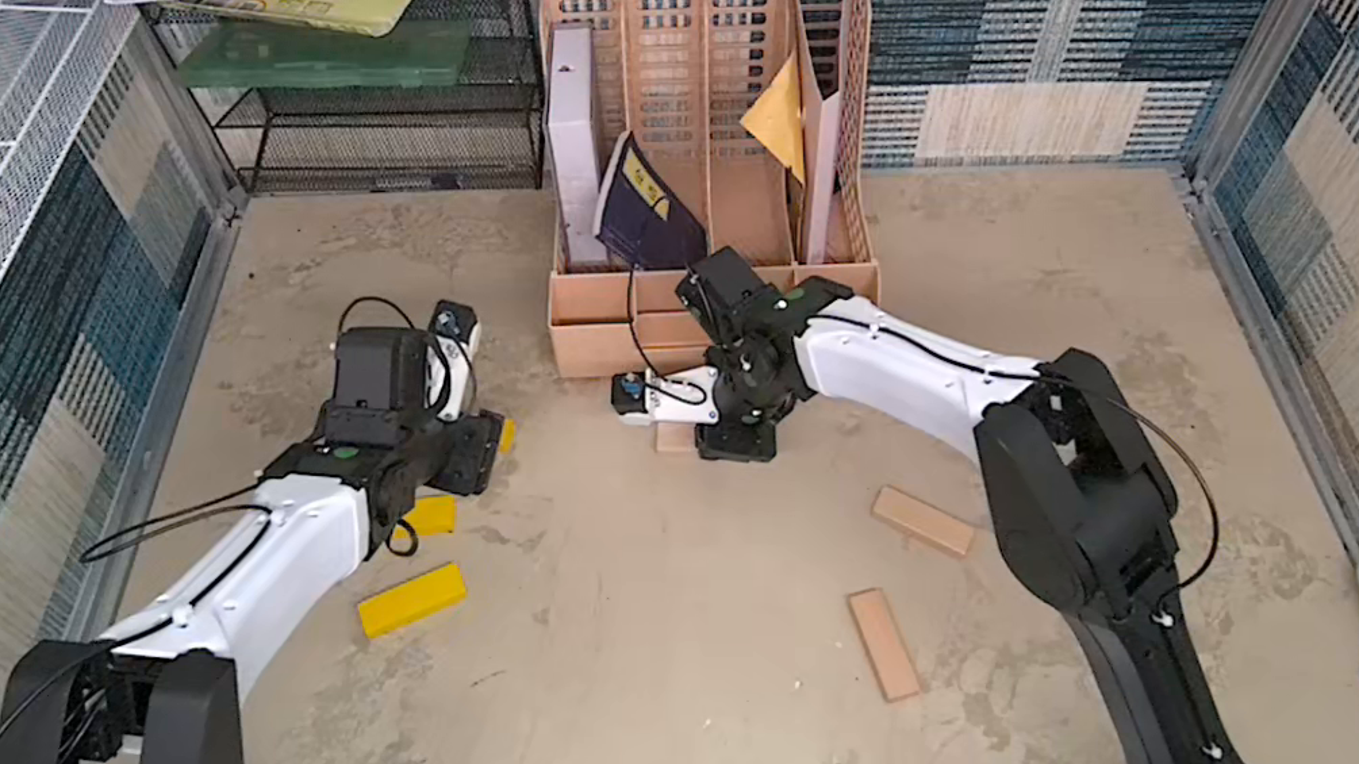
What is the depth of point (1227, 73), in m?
1.164
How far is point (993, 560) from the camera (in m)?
0.928
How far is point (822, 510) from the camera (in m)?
0.951
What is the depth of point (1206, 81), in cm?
118.0
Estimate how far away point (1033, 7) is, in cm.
110.6
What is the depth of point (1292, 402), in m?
1.078
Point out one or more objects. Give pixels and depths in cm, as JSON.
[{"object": "yellow paper sheet", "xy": [778, 115], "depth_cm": 92.3}, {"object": "dark navy booklet", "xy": [640, 215], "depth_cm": 107.1}, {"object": "pink desk file organizer", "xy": [686, 104], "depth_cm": 119.0}, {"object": "white folder in organizer", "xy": [574, 104], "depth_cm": 100.2}, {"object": "black wire shelf rack", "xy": [425, 93], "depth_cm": 118.1}, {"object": "green folder on shelf", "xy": [427, 53], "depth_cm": 106.0}]
